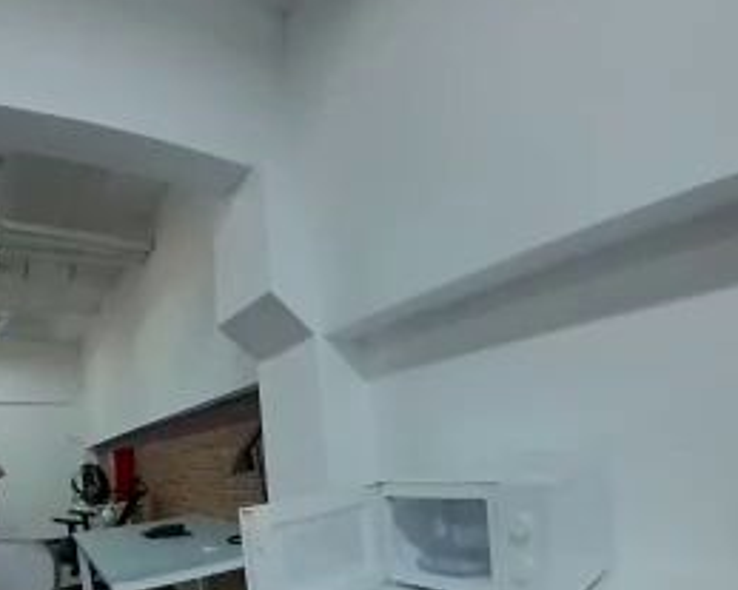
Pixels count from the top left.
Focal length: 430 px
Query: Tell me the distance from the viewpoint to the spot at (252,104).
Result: 162.8 cm
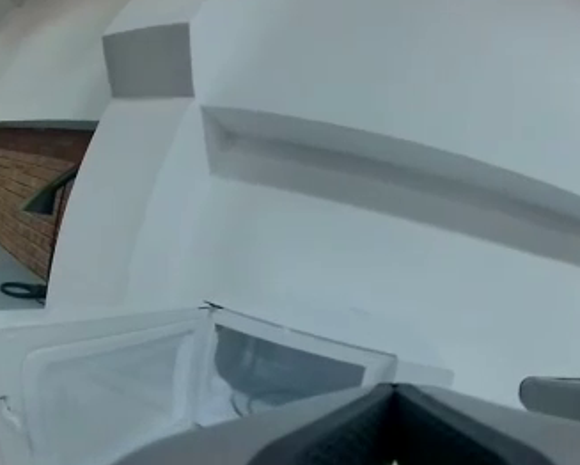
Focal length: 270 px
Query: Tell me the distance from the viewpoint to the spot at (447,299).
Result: 61.8 cm
